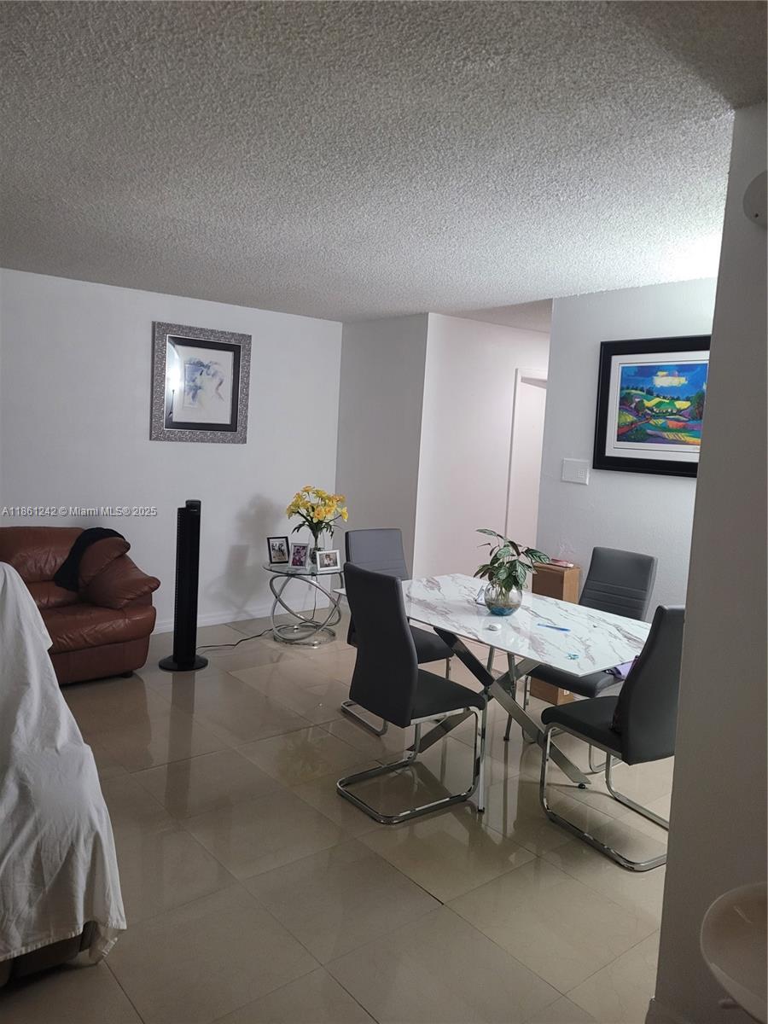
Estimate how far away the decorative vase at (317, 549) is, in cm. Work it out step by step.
Endpoints: (320, 534), (314, 565)
Actual span ≈ 23.1 cm
Span in pixels = √((320 - 314)² + (565 - 534)²) = 32 px
Focal length ≈ 770 px
Depth = focal length × actual span / span in pixels = 770 × 23.1 / 32 = 555.8 cm
